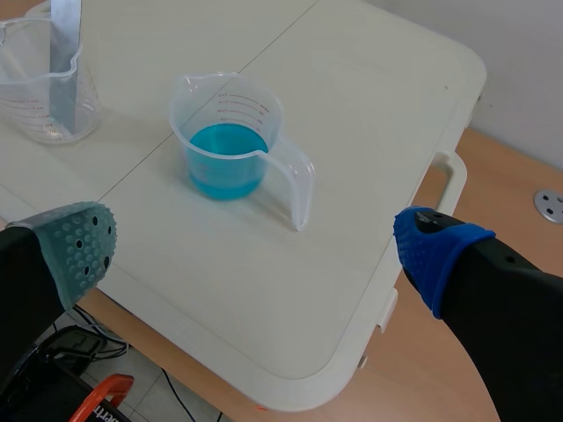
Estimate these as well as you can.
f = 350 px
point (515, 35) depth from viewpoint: 0.579 m
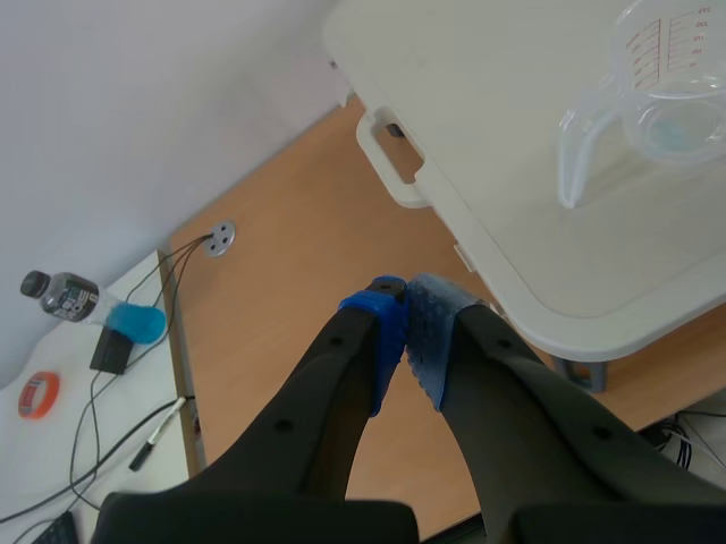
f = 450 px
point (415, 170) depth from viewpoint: 0.433 m
